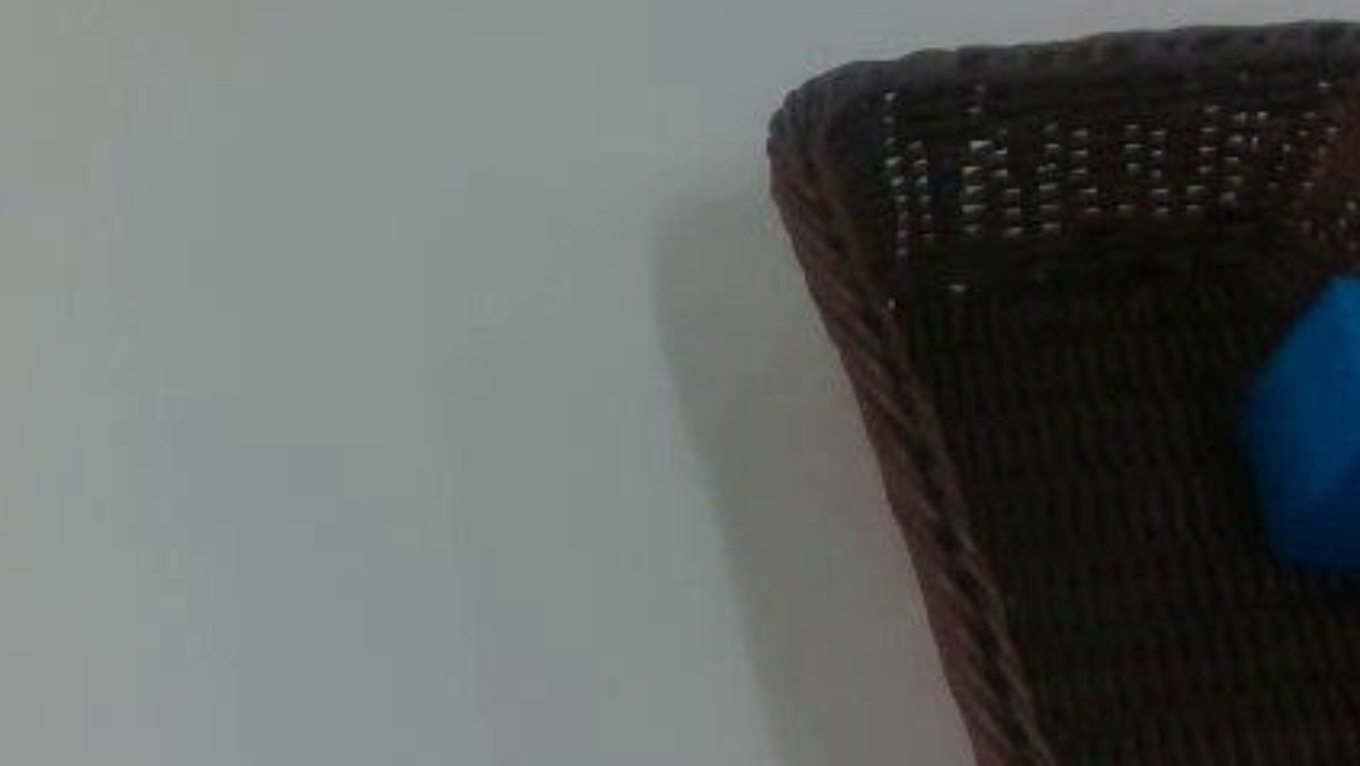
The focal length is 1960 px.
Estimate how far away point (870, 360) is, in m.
0.45
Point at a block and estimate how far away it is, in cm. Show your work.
Location: (1342, 431)
Edges: (1329, 286), (1329, 572)
Span in the image = 572 − 286 = 286 px
Real span ≈ 6.8 cm
Depth = focal length × real span ÷ span in the image = 1960 × 6.8 ÷ 286 = 46.6 cm
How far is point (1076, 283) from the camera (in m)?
0.55
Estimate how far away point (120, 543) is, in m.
0.50
